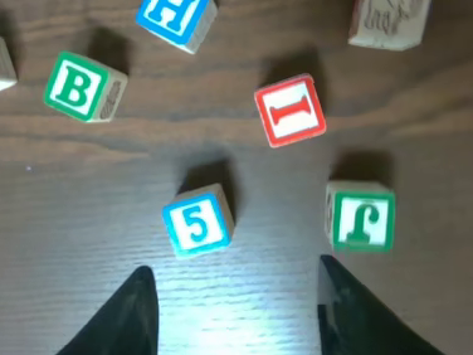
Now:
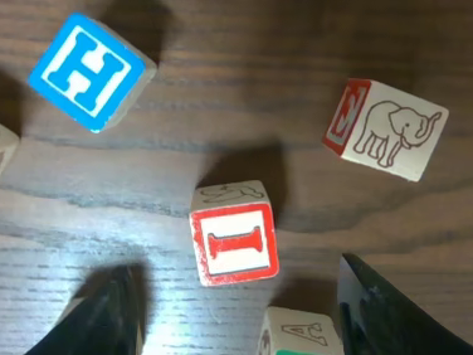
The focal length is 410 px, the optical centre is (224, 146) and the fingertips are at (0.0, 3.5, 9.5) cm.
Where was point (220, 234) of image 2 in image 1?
[278, 107]
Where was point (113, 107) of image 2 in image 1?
[193, 27]
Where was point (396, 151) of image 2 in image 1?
[398, 22]
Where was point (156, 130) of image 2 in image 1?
[223, 55]
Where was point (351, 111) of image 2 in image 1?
[359, 4]
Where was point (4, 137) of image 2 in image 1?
[120, 74]
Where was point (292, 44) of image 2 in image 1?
out of view
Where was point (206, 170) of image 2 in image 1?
[263, 80]
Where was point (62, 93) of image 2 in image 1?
[158, 24]
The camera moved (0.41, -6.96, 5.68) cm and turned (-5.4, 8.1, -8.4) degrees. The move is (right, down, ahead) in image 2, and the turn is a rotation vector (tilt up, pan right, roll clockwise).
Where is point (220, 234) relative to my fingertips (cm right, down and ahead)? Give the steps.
Same point in image 1: (278, 107)
Lens distortion: small
Corrected for the turn = (278, 107) rotated by (5.4, -8.1, 8.4) degrees = (228, 72)
Disparity in y = 72 - 234 = -162 px
Pixels from centre = 72 - 146 = -74 px
Depth = (focal length * move down - pixels from centre * move ahead) / disparity = (410 * (-6.96) - (-74) * 5.68) / (-162) = (-2853.6 - (-420.32)) / (-162) = -2433.28 / (-162) = 15.0 cm
Right of the camera = (x - centre x) * depth / focal length = (220 - 224) * 15.0 / 410 = -0.1 cm
Down from the camera = (y - centre y) * depth / focal length = (234 - 146) * 15.0 / 410 = 3.2 cm
Offset = (right, down, depth) - fingertips = (-0.1, 3.2, 15.0) - (0.0, 3.5, 9.5) = (-0.1, -0.3, 5.5) cm
Would closing now pinch that exact spot? no
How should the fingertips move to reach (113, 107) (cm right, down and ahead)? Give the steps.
Same point in image 1: (193, 27)
Lens distortion: small
Corrected for the turn = (193, 27) rotated by (5.4, -8.1, 8.4) degrees = (154, -27)
Disparity in y = -27 - 107 = -134 px
Pixels from centre = -27 - 146 = -173 px
Depth = (focal length * move down - pixels from centre * move ahead) / disparity = (410 * (-6.96) - (-173) * 5.68) / (-134) = (-2853.6 - (-982.64)) / (-134) = -1870.96 / (-134) = 14.0 cm
Right of the camera = (x - centre x) * depth / focal length = (113 - 224) * 14.0 / 410 = -3.8 cm
Down from the camera = (y - centre y) * depth / focal length = (107 - 146) * 14.0 / 410 = -1.3 cm
Offset = (right, down, depth) - fingertips = (-3.8, -1.3, 14.0) - (0.0, 3.5, 9.5) = (-3.8, -4.8, 4.5) cm
Would closing now pinch that exact spot? no
